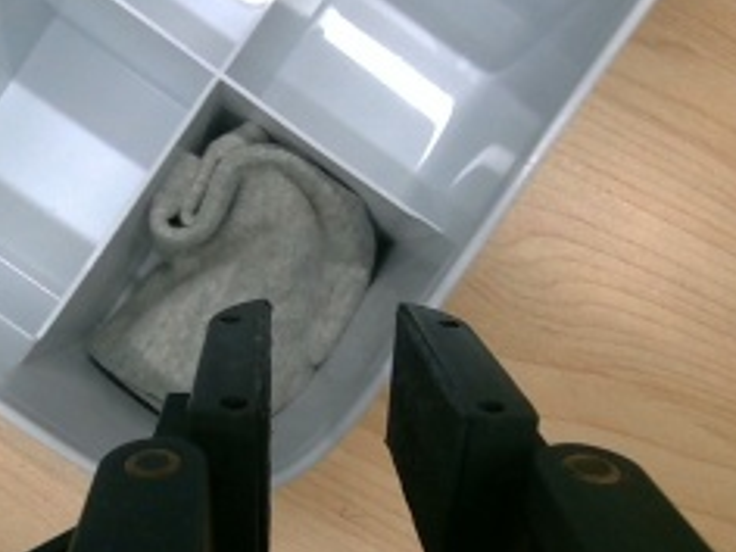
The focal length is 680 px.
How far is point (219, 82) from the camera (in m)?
0.147
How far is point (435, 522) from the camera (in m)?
0.081
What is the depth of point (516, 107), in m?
0.171
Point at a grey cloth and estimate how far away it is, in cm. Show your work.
Position in the image: (260, 232)
Endpoints: (151, 232), (333, 346)
Span in the image = √((333 - 151)² + (346 - 232)²) = 215 px
True span ≈ 5.4 cm
Depth = focal length × true span / span in the image = 680 × 5.4 / 215 = 17.1 cm
